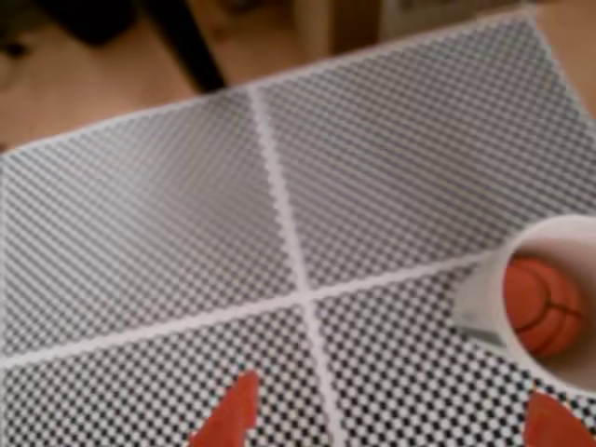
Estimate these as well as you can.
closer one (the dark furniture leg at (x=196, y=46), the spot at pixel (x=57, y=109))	The dark furniture leg at (x=196, y=46).
